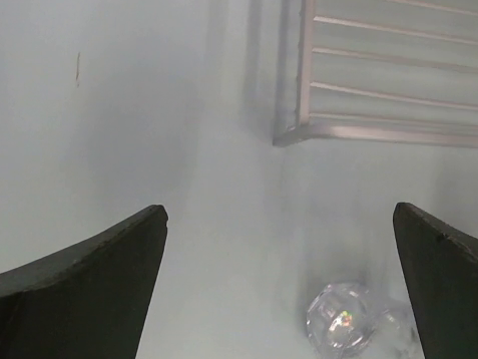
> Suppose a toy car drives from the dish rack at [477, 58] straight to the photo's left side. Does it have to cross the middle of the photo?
yes
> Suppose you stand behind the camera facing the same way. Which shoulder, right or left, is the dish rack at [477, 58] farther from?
left
